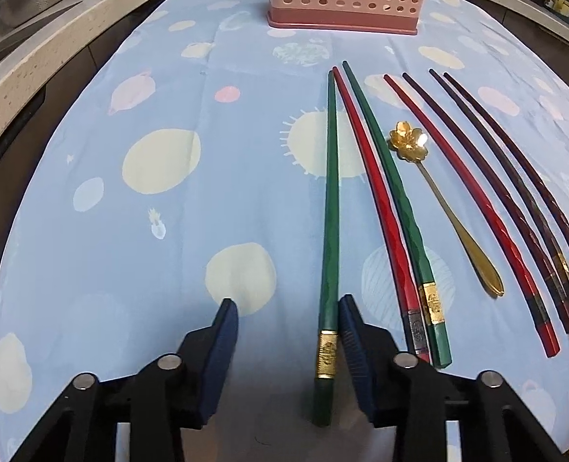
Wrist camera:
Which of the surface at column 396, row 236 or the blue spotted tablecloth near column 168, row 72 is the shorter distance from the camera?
surface at column 396, row 236

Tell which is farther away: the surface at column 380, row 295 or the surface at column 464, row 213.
surface at column 464, row 213

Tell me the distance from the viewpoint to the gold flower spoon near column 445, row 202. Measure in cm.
15.4

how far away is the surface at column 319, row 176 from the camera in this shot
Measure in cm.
16.1

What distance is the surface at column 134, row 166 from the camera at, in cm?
16.6

